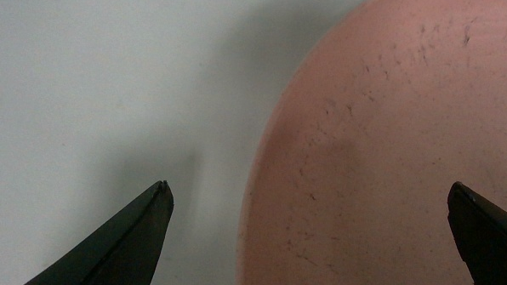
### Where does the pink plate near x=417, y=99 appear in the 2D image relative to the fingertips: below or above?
Above

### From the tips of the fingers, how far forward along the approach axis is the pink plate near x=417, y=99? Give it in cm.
4.4 cm

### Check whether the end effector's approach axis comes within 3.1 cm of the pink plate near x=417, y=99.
No

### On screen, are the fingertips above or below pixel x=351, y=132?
Below

